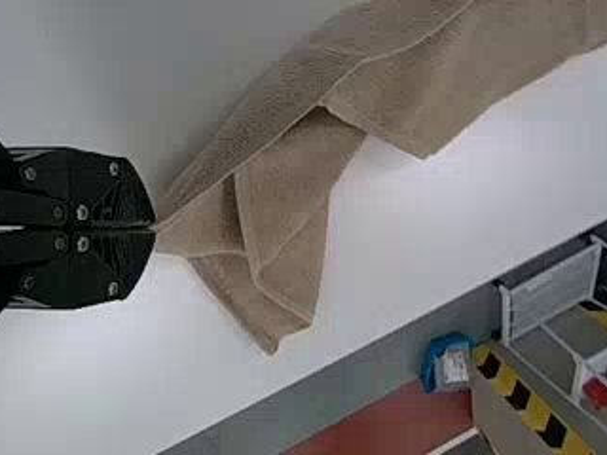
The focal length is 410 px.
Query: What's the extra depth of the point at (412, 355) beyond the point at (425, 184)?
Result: 158.9 centimeters
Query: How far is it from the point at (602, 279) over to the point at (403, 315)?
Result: 228.8 centimeters
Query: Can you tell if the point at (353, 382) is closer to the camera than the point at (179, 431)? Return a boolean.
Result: False
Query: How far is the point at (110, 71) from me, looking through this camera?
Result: 26.8 centimeters
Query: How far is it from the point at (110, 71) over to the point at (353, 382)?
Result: 189.7 centimeters
